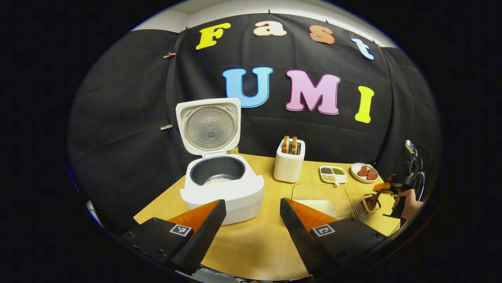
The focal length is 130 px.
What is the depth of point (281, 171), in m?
0.549
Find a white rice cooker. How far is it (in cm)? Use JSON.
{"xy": [221, 188], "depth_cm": 28.8}
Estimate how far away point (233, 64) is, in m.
0.676
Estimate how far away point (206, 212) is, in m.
0.106
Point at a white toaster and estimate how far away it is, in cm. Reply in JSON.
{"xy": [289, 160], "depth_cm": 51.1}
